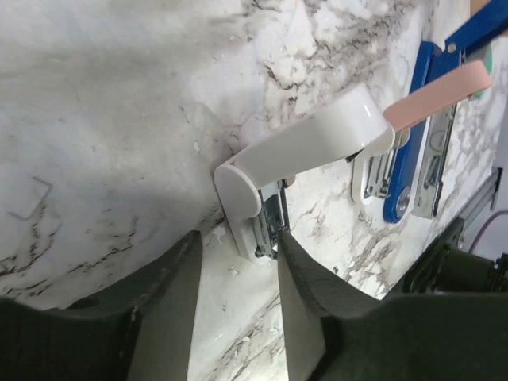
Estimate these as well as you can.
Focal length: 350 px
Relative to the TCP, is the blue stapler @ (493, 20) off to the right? Yes.
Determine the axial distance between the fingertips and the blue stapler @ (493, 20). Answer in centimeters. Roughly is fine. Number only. 17
